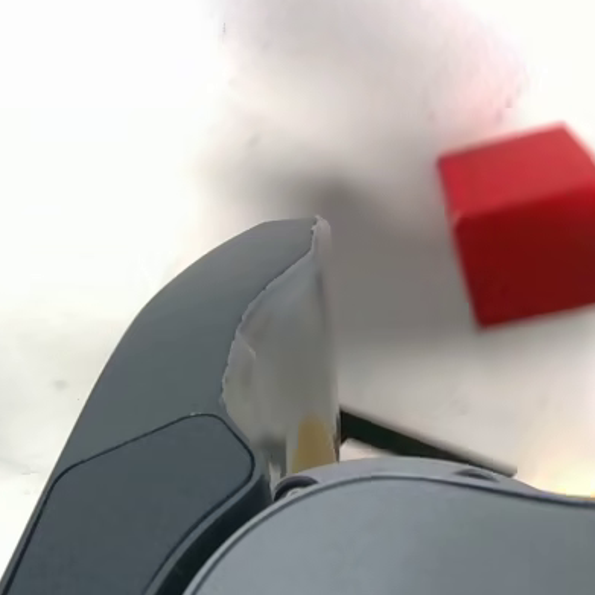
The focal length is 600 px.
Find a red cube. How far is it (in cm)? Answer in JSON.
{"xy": [530, 198], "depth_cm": 14.7}
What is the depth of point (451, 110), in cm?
17.7
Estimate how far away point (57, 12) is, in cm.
16.5
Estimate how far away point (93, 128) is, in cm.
18.4
